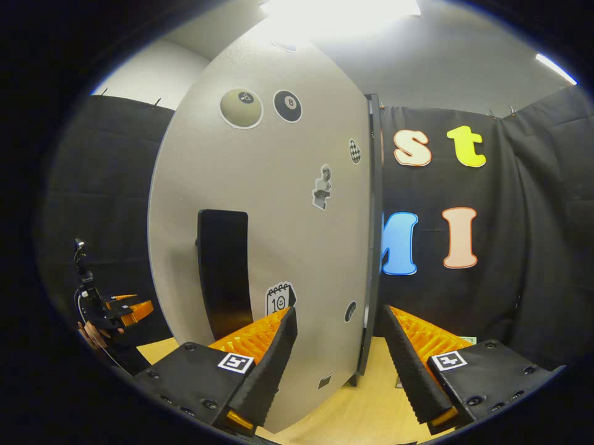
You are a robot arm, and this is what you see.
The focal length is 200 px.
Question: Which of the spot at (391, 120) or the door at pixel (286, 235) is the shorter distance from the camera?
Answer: The door at pixel (286, 235).

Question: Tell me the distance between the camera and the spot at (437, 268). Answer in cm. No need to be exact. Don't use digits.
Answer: Sixty-five centimetres.

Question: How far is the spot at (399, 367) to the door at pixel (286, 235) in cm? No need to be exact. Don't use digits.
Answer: Seventeen centimetres.

